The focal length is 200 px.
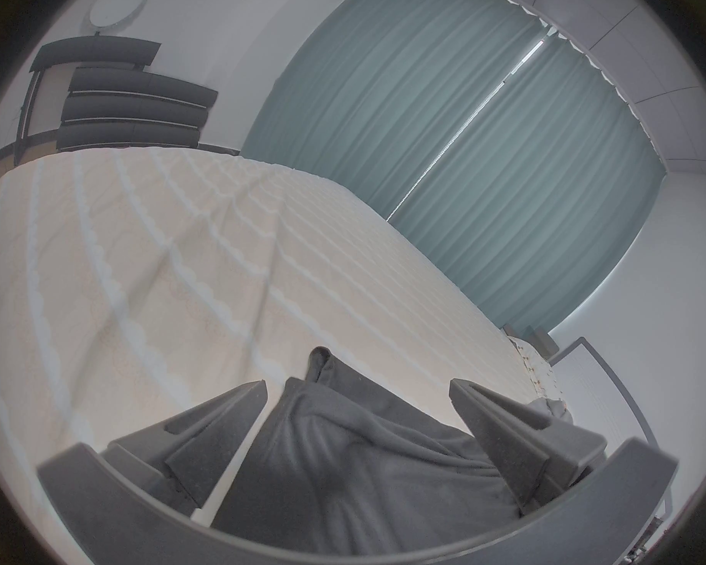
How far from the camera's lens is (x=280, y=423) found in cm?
12.9

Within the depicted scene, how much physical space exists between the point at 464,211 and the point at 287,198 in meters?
1.319

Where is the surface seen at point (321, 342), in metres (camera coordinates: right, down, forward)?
(-0.036, 0.070, 0.223)

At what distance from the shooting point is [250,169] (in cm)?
45.8

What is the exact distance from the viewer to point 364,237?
2.036ft

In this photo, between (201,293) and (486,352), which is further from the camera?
(486,352)

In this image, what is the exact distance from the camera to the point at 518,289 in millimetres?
1311

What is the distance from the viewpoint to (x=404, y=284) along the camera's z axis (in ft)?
1.748

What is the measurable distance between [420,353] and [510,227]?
1.459 m

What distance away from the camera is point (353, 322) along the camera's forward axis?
285 millimetres

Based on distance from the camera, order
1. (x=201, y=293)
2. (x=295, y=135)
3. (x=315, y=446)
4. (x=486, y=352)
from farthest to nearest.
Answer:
1. (x=295, y=135)
2. (x=486, y=352)
3. (x=201, y=293)
4. (x=315, y=446)

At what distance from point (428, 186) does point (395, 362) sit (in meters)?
1.433

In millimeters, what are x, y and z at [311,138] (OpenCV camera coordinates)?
(-367, -1264, 1501)

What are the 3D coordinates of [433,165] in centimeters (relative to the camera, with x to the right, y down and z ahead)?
(58.7, -86.2, 127.0)

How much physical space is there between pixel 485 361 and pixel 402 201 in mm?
1257

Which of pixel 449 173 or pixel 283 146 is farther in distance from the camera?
pixel 283 146

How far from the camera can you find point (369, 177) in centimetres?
145.7

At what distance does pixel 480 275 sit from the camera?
1.387 meters

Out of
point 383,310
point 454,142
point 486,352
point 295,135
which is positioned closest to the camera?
point 383,310

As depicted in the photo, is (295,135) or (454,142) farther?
(295,135)

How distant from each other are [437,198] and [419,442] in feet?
4.974

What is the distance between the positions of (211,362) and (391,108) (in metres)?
1.823

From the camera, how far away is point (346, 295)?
0.324m
